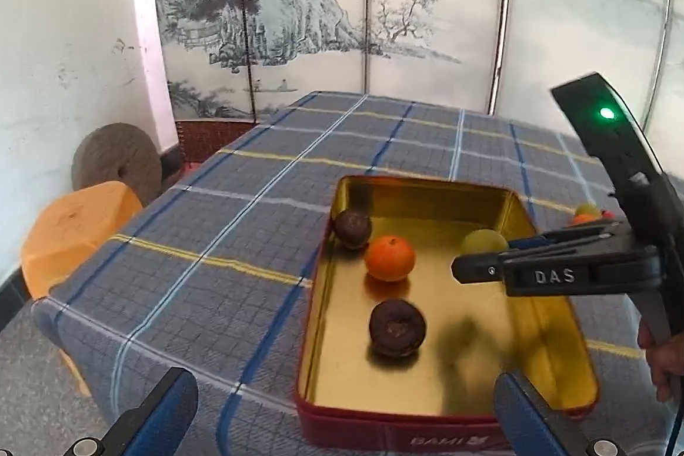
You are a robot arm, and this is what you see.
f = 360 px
Sorting by position in the frame with the lowest in the image listed first, which of the green fruit at (x=484, y=240) or the brown fruit at (x=396, y=323) comes first?
(A) the brown fruit
(B) the green fruit
A

With y measured upward from the image's bottom edge, is the y of the brown fruit at (x=396, y=323) greater than the y of the green fruit at (x=484, y=240)?
(A) no
(B) yes
A

